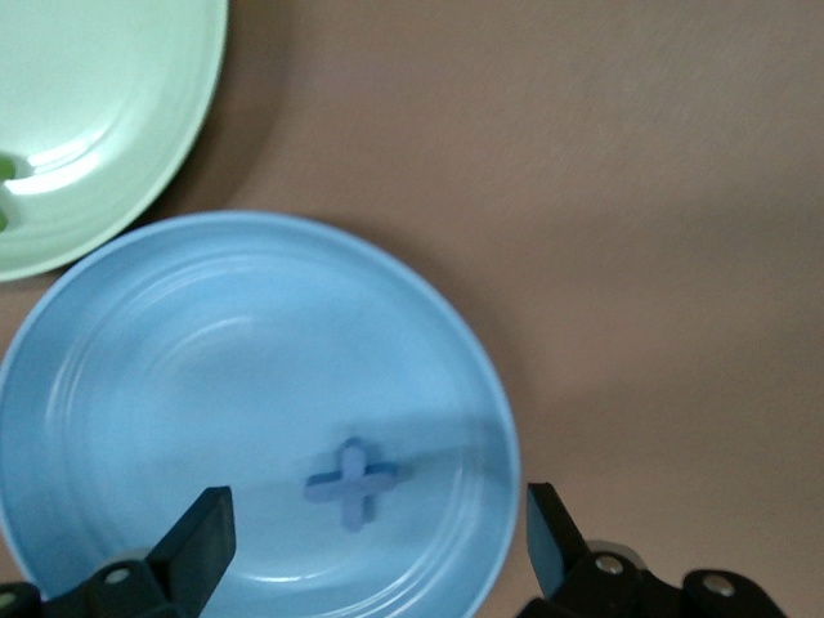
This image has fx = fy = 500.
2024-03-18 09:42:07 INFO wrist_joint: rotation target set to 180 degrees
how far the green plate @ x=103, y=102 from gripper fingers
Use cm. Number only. 17.4
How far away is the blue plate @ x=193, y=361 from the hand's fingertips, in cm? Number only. 9.2
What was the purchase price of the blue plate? The photograph cannot reveal its price.
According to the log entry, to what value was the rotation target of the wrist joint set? 180 degrees
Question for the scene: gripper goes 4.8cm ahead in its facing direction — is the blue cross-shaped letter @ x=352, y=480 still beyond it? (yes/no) no
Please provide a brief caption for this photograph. Two plates beneath a gripper
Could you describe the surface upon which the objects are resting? The objects rest on a plain, brownish surface.
